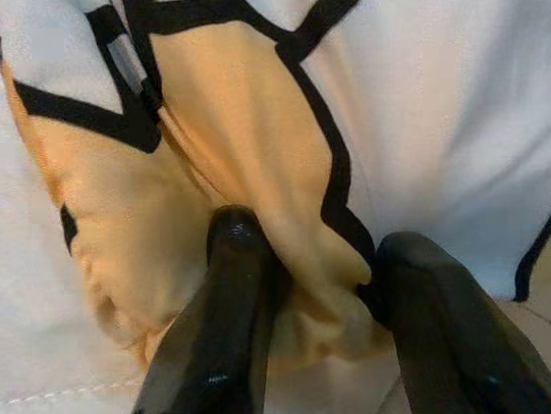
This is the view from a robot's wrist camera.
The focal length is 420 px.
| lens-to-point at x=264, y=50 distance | 0.085 metres. |
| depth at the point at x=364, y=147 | 0.090 metres. |
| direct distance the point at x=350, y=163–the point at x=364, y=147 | 0.005 metres. |
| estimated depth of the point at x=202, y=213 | 0.092 metres. |
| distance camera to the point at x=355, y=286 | 0.090 metres. |
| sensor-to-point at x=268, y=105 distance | 0.084 metres. |
